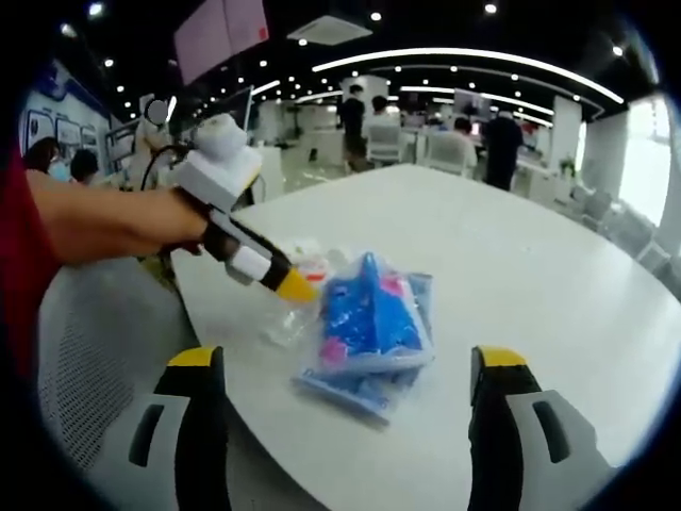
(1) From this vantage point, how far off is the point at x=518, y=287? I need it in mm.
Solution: 315 mm.
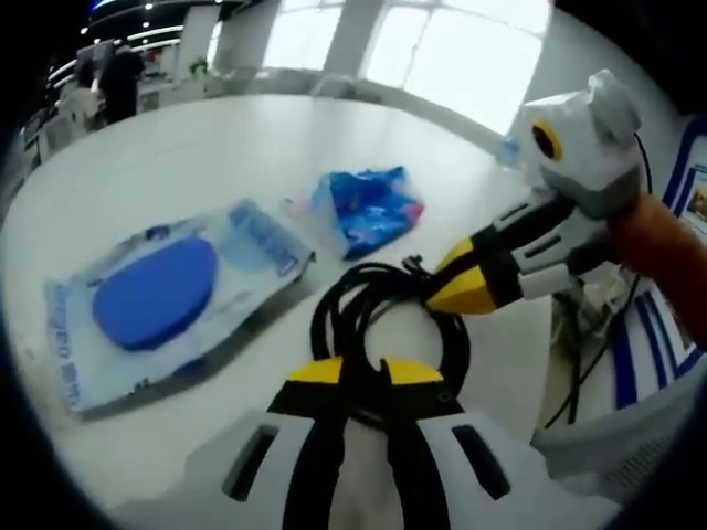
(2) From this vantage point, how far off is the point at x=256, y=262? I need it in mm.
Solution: 148 mm.
